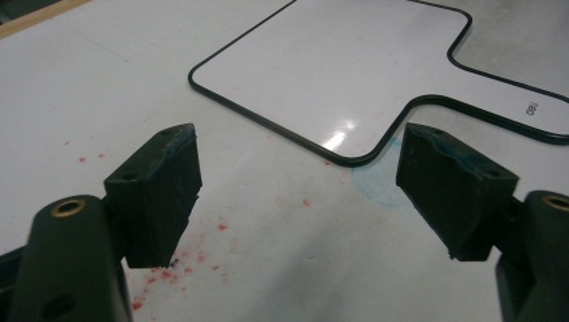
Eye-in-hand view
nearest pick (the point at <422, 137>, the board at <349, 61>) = The point at <422, 137>.
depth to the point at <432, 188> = 8.9 centimeters.
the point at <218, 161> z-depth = 17.8 centimeters.
